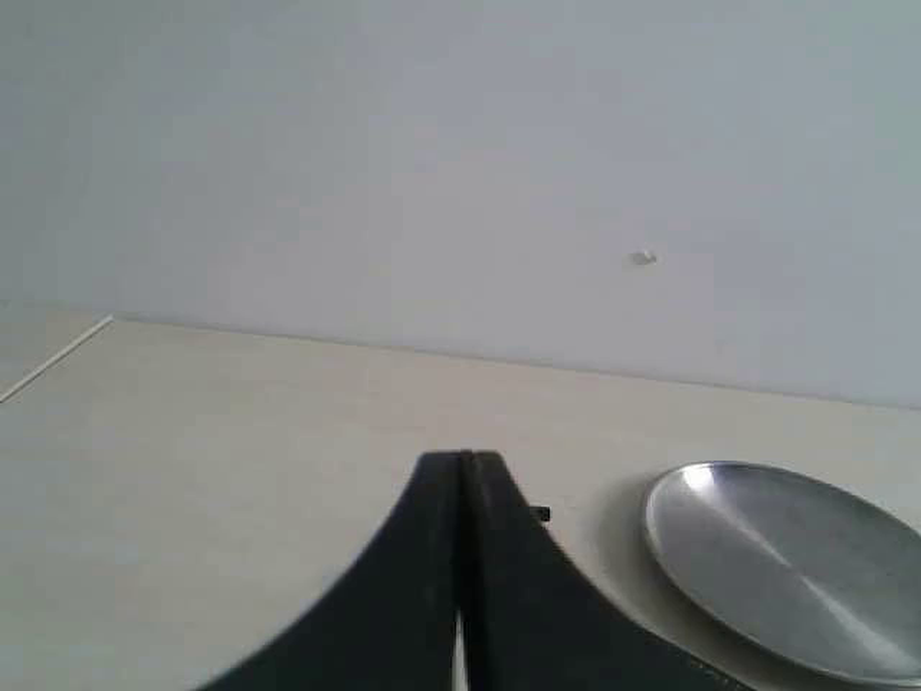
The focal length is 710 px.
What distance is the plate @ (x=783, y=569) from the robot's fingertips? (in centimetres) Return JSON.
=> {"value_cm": 41.9}
